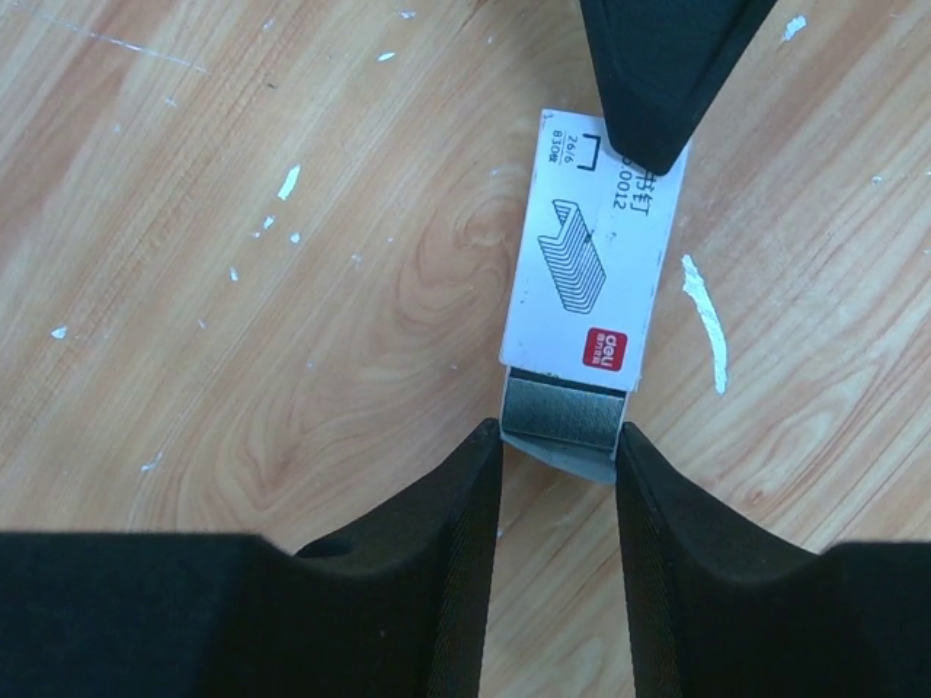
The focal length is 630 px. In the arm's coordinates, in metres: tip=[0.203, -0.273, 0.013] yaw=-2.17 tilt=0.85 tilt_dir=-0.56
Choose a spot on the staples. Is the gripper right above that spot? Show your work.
Staples: pixel (562, 412)
Spot straight below the gripper: (558, 433)
Offset right in the image: about 0.002 m
Offset up in the image: about 0.006 m
Image right, in the arm's axes = (cos(yaw), sin(yaw)) = (cos(-2.17), sin(-2.17)) = (-0.564, -0.826)
Image up, in the arm's axes = (-sin(yaw), cos(yaw)) = (0.826, -0.564)
Move = offset right * image right + offset up * image up = 0.002 * (-0.564, -0.826) + 0.006 * (0.826, -0.564) = (0.004, -0.005) m
New position = tip + move = (0.203, -0.273) + (0.004, -0.005) = (0.207, -0.278) m
Length of the move = sqrt(0.004^2 + (-0.005)^2) = 0.006 m
Lined up (within 0.02 m)? 0.006 < 0.02, so yes
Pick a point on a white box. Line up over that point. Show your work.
White box: pixel (595, 247)
Spot straight below the gripper: (558, 433)
Offset right in the image: about 0.008 m
Offset up in the image: about 0.042 m
Image right, in the arm's axes = (cos(yaw), sin(yaw)) = (cos(-2.17), sin(-2.17)) = (-0.564, -0.826)
Image up, in the arm's axes = (-sin(yaw), cos(yaw)) = (0.826, -0.564)
Move = offset right * image right + offset up * image up = 0.008 * (-0.564, -0.826) + 0.042 * (0.826, -0.564) = (0.030, -0.030) m
New position = tip + move = (0.203, -0.273) + (0.030, -0.030) = (0.233, -0.303) m
Length of the move = sqrt(0.030^2 + (-0.030)^2) = 0.042 m
Already lined up (within 0.02 m)? 0.042 >= 0.02, so no
